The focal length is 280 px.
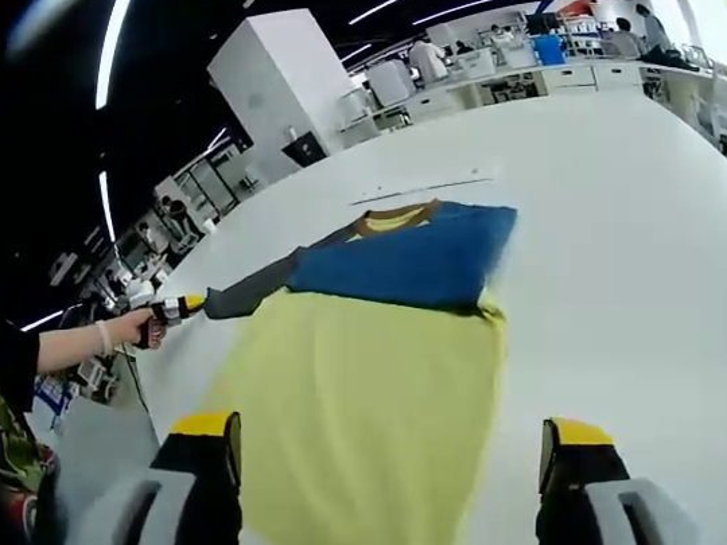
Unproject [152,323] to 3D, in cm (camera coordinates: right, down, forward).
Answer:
(-45.4, 10.1, 47.9)

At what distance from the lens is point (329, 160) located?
46.22 inches

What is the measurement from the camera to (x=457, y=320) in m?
0.223

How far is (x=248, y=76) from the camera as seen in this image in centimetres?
239.8

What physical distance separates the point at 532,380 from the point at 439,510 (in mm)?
102

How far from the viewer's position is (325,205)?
65.4 centimetres

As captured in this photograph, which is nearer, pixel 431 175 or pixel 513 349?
pixel 513 349

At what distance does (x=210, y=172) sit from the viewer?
16.731 ft

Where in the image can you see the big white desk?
(642, 211)

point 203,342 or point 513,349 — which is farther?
point 203,342

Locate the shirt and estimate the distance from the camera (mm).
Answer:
(373, 386), 214 mm

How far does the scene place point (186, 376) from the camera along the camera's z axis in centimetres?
39.3

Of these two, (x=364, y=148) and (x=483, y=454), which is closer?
(x=483, y=454)

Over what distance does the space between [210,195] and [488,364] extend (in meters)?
6.284

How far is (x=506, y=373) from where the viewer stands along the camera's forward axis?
0.165 m

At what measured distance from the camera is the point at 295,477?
0.178m

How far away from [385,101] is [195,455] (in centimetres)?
259.8

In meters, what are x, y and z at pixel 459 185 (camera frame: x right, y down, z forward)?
(0.147, -0.137, 0.408)

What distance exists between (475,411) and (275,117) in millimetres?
3224
